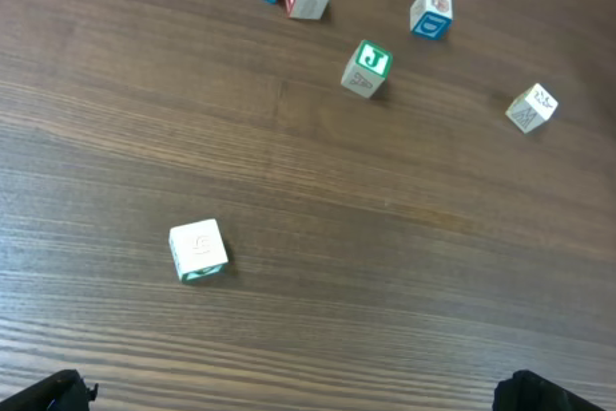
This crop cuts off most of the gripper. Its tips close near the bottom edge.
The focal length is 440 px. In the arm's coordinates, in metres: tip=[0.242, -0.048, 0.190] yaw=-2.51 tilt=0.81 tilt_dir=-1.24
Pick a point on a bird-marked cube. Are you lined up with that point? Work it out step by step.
Bird-marked cube: pixel (532, 109)
Going straight down, the gripper lands at: (204, 383)
Offset right in the image ≈ 0.290 m
Offset up in the image ≈ 0.252 m
Image right, in the arm's axes = (cos(yaw), sin(yaw)) = (cos(-2.51), sin(-2.51)) = (-0.807, -0.590)
Image up, in the arm's axes = (-sin(yaw), cos(yaw)) = (0.590, -0.807)
Move = offset right × image right + offset up × image up = 0.290 × (-0.807, -0.590) + 0.252 × (0.590, -0.807) = (-0.085, -0.374) m
New position = tip + move = (0.242, -0.048) + (-0.085, -0.374) = (0.157, -0.422) m
Distance to move = √((-0.085)² + (-0.374)²) = 0.384 m
Lined up (within 0.02 m)? 0.384 ≥ 0.02, so no
